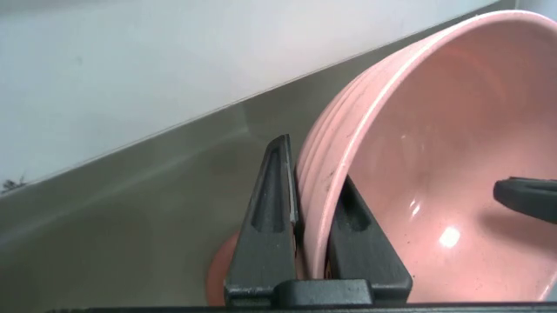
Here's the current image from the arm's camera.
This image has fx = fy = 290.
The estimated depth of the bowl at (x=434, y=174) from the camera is 6.5in.
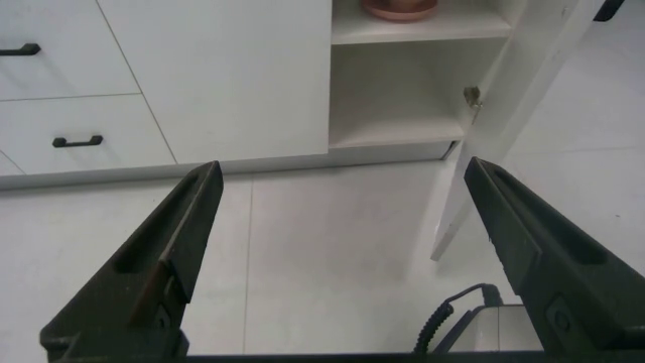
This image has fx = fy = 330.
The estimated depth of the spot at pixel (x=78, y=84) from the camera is 25.0in.
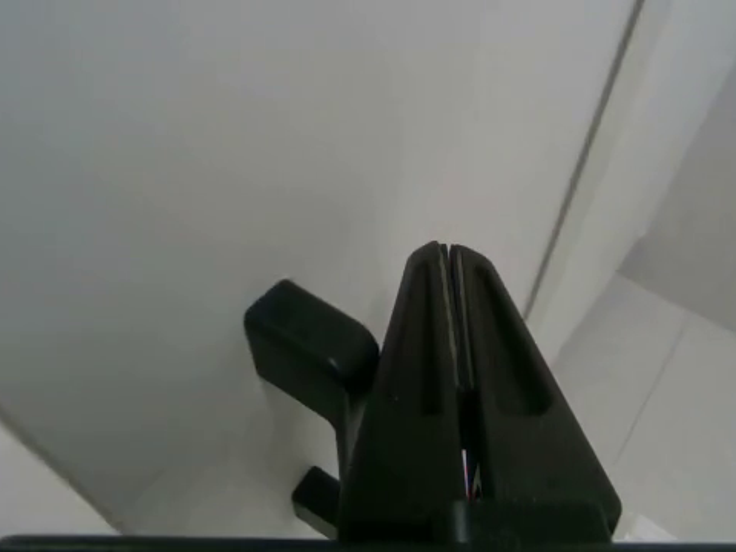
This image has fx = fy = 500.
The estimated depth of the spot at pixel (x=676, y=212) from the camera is 34.9in.
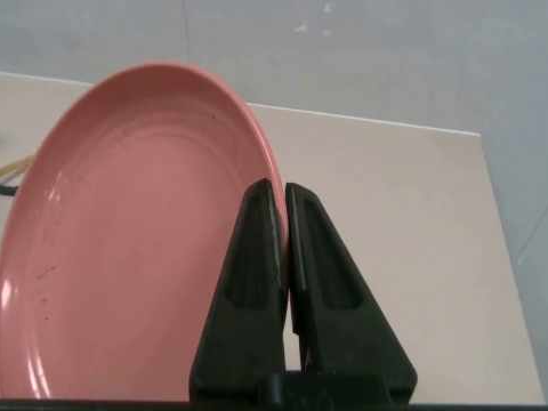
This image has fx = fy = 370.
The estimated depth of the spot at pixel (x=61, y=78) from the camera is 36.5in.
